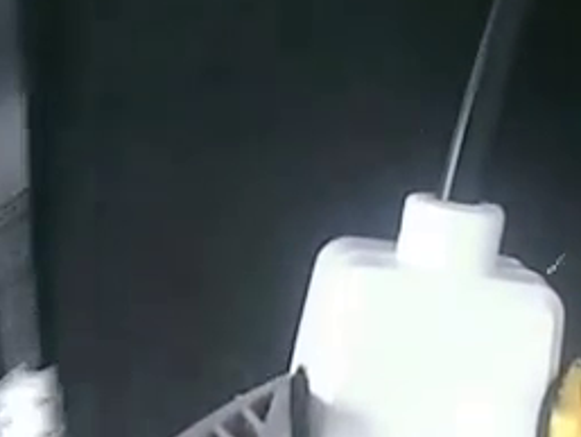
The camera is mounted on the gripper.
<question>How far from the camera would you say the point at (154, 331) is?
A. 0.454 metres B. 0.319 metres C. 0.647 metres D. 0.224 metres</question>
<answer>D.</answer>
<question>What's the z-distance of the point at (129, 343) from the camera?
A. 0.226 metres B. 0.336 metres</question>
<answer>A.</answer>
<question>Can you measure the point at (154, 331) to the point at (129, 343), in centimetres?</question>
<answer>0.6 centimetres</answer>
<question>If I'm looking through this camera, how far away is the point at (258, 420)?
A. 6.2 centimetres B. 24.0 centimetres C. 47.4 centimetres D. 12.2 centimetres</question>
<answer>D.</answer>
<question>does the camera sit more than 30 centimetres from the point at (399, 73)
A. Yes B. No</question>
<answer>B.</answer>
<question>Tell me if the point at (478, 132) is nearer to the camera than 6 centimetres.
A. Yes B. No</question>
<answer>B.</answer>
